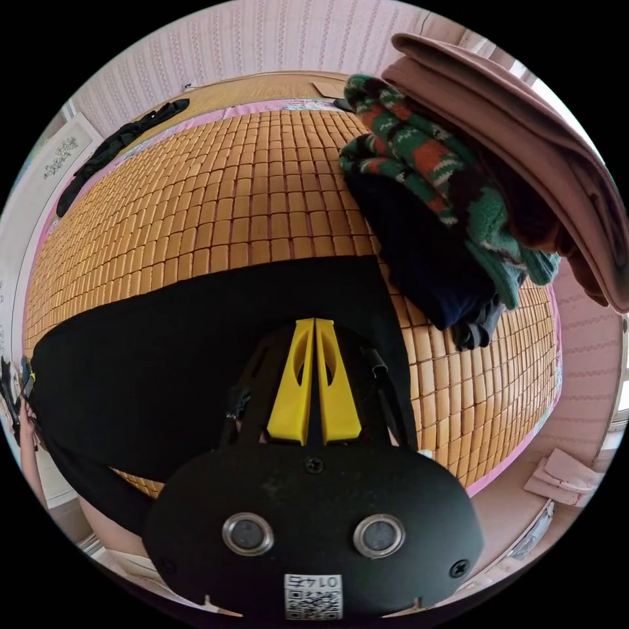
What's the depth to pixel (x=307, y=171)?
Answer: Depth: 23.3 cm.
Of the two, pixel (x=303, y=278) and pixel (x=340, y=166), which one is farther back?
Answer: That would be pixel (x=340, y=166).
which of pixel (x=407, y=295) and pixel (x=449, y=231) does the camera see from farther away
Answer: The more distant is pixel (x=407, y=295).
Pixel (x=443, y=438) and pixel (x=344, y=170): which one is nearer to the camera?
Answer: Going with pixel (x=443, y=438).
